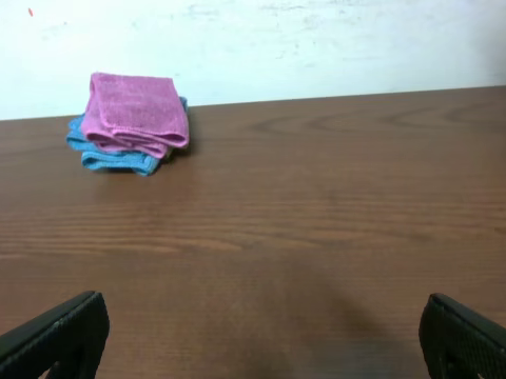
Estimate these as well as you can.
Does the hand show up to the left of the blue cloth at column 97, row 159 in the frame? Return a boolean.
false
How must the purple cloth at column 135, row 120 translate in the camera frame (left/right, up/down, forward/back) to arrive where the blue cloth at column 97, row 159 is?
left: 5.7 cm, down: 4.6 cm, forward: 2.2 cm
